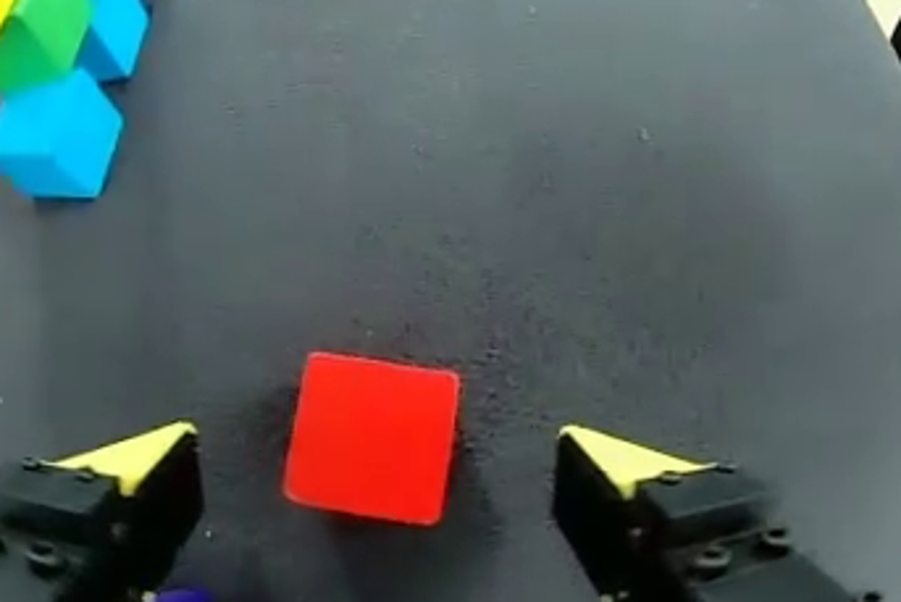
Q: Is the green cube at (38, 46) found to the left or right of the red cube at (376, 421) in this wrist-cam image?
A: Left
Q: For reaching the green cube at (38, 46), does the red cube at (376, 421) go up or down in the picture?
A: Up
Q: To get to the red cube at (376, 421) in this view, which way must the blue cube at (53, 132) slide, left or right?
A: Right
Q: Regarding the picture, is the red cube at (376, 421) down or up from the blue cube at (53, 132)?
A: Down
